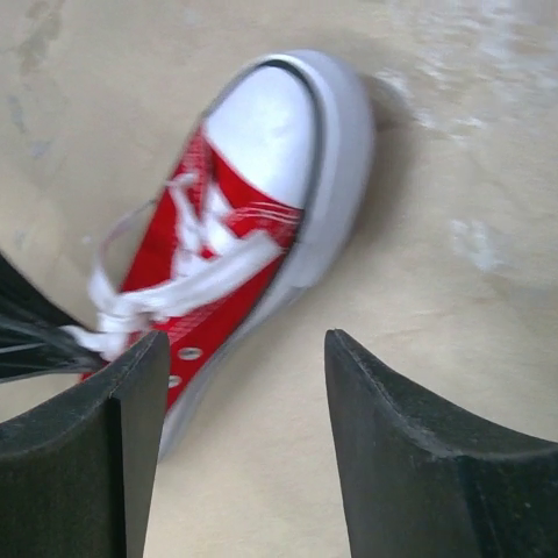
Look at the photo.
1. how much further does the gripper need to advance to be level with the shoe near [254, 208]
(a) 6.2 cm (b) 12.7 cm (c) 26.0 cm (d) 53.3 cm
a
